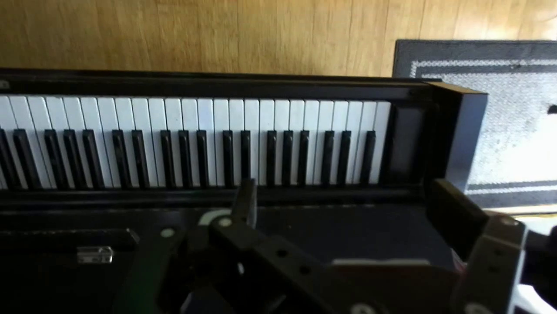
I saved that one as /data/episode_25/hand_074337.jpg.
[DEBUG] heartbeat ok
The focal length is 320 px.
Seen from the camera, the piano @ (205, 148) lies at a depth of twenty inches.
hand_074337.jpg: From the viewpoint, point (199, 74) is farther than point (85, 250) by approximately four inches.
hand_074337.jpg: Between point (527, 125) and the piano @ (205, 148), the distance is fifty-seven inches.
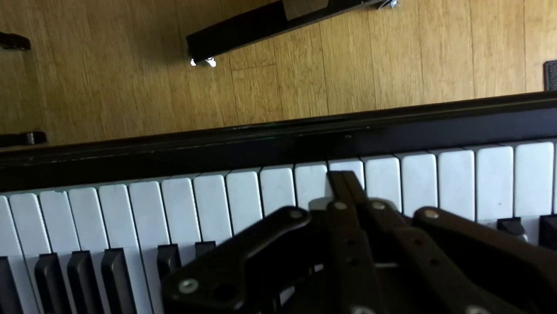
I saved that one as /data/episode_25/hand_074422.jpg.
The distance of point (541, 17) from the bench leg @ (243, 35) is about thirty-one inches.
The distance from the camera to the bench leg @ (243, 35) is thirty inches.
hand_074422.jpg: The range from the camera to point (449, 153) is eight inches.
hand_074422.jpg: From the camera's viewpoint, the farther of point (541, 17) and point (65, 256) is point (541, 17).
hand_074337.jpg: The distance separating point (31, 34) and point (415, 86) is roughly forty-nine inches.
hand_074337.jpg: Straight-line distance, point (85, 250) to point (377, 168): eighteen inches.
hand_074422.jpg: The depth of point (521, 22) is thirty-four inches.
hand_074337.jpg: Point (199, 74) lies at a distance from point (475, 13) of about forty-six inches.
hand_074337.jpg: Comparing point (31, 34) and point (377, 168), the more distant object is point (31, 34).
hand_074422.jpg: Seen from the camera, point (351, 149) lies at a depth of nine inches.
